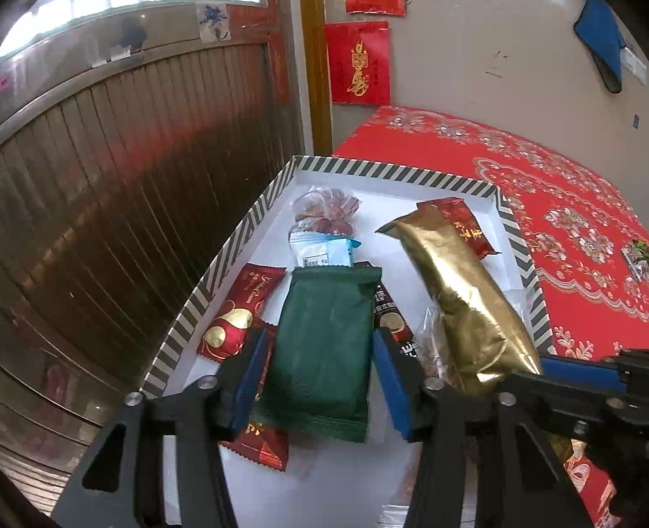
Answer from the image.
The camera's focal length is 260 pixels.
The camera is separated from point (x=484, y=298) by 3.9 inches.
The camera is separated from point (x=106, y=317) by 10.2 inches.
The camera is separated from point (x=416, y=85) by 21.6 inches.
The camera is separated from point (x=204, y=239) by 17.4 inches.
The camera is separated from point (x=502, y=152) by 15.4 inches.
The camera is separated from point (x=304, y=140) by 27.2 inches.
